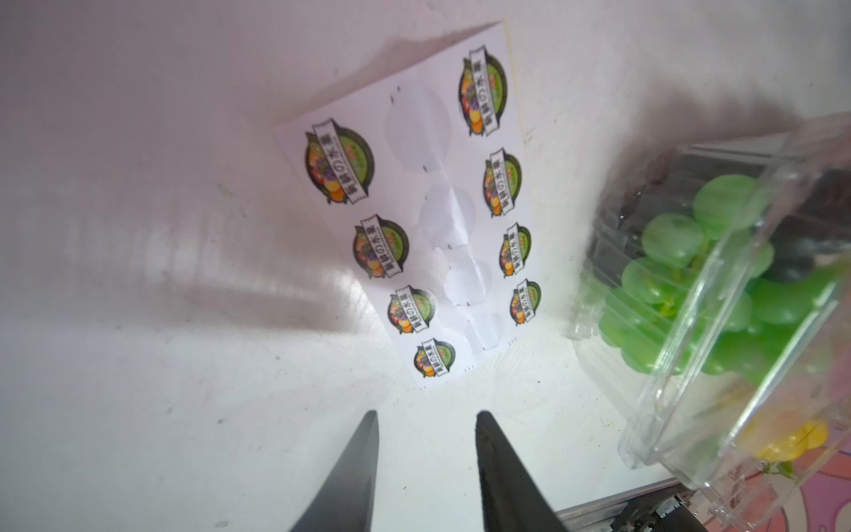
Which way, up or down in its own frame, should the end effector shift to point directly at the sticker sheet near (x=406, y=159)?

up

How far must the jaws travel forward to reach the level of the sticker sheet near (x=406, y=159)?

3.4 cm

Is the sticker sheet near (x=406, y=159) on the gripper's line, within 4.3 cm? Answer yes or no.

no

